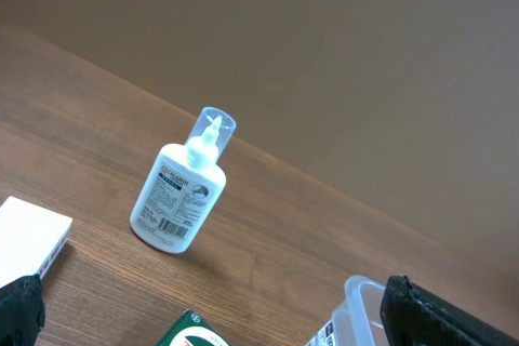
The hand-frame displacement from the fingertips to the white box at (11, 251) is 5.4 inches left, 3.1 inches down and 4.5 inches forward.
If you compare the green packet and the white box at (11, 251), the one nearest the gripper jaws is the green packet.
